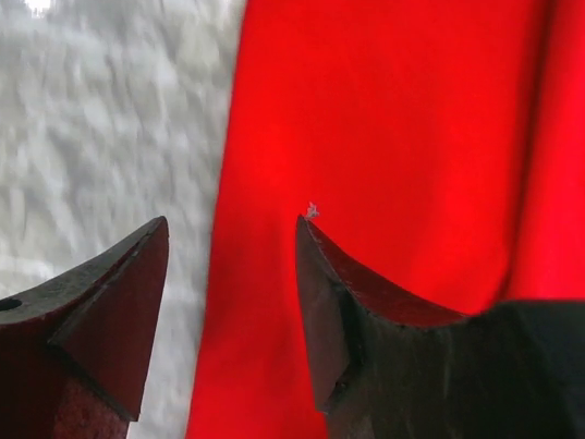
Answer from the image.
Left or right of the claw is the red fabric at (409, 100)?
right

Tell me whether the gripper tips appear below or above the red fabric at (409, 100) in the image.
below

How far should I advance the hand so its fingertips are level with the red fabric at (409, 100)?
6.0 centimetres

